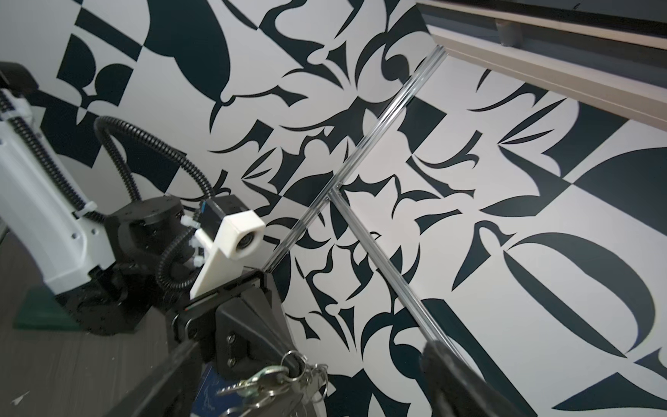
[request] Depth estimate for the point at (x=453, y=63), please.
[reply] 780 mm.
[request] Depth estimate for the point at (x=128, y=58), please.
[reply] 489 mm.
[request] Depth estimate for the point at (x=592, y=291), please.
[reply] 489 mm.
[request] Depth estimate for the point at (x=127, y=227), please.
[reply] 232 mm.
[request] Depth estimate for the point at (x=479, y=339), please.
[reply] 571 mm.
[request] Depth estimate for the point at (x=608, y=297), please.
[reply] 475 mm.
